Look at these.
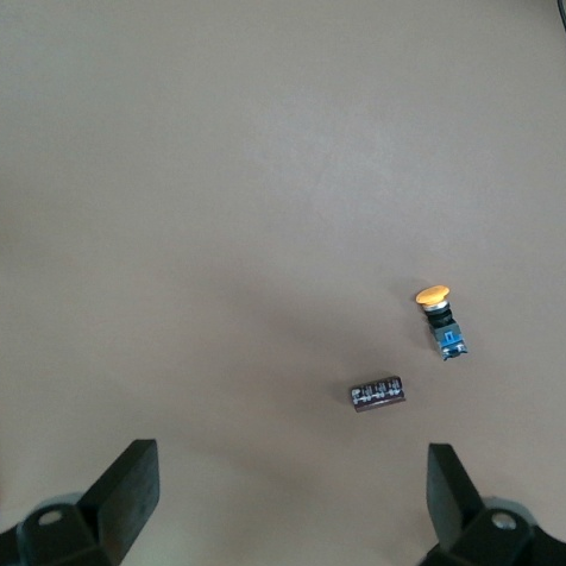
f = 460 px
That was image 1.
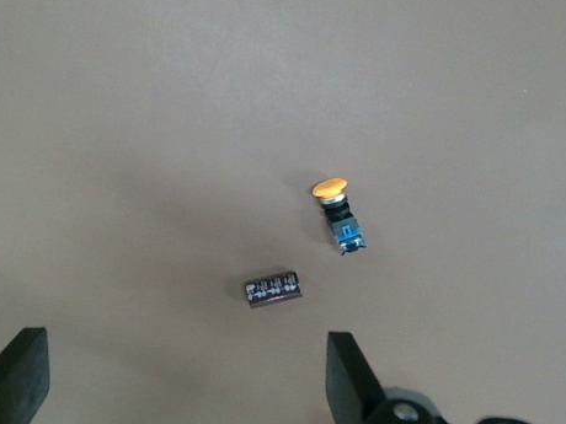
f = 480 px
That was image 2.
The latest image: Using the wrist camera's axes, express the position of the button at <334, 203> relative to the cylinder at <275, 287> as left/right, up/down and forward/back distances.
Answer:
Right 6.2cm, up 9.8cm, back 2.2cm.
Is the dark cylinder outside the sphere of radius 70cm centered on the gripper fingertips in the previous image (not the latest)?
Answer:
No.
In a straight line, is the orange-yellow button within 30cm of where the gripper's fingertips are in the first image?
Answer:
No.
